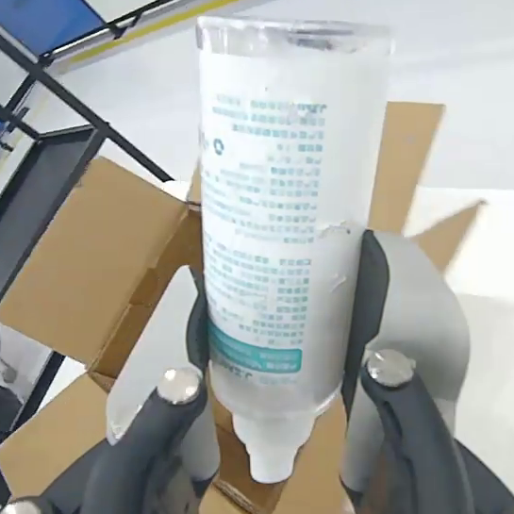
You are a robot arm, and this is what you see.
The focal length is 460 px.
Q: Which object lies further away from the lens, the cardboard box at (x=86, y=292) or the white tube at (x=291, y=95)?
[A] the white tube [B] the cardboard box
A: [B] the cardboard box
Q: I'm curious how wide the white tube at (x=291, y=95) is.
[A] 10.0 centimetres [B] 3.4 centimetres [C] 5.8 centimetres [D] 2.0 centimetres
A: [B] 3.4 centimetres
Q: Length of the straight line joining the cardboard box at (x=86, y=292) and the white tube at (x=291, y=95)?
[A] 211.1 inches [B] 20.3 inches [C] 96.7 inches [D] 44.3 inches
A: [B] 20.3 inches
